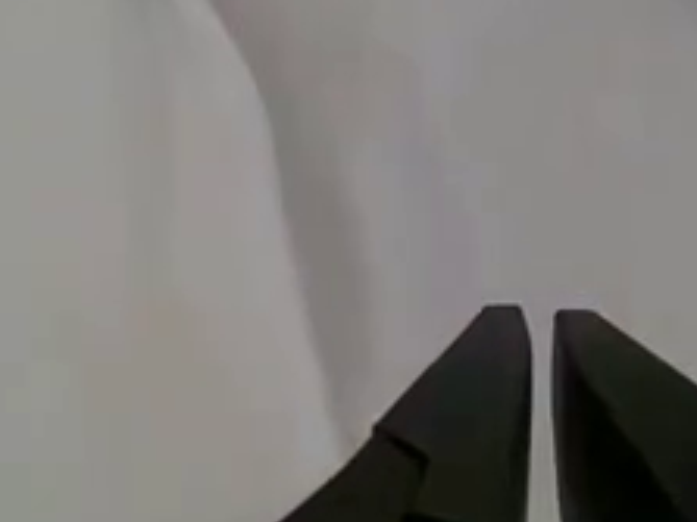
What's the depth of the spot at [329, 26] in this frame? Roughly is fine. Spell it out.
twenty-nine centimetres
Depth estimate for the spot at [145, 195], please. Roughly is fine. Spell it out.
twenty-eight centimetres
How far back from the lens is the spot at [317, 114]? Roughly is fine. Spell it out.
twenty-eight centimetres
